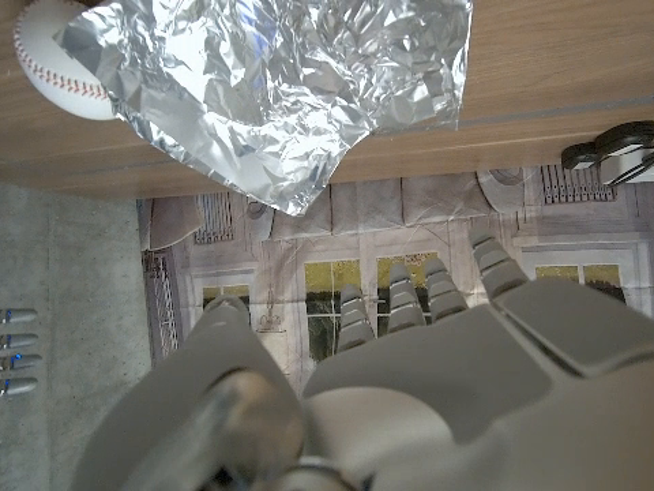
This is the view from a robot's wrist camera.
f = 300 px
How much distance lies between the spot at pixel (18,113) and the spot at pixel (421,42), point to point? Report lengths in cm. Approximately 52.1 centimeters.
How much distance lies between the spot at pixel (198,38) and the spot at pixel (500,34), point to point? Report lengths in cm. Approximately 24.5 centimeters.
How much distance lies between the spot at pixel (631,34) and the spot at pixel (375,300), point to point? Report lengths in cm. Approximately 57.9 centimeters.
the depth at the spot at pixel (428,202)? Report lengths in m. Approximately 0.683 meters.
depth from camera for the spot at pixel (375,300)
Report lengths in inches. Approximately 28.3 inches.
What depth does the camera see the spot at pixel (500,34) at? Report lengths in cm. Approximately 25.2 centimeters.
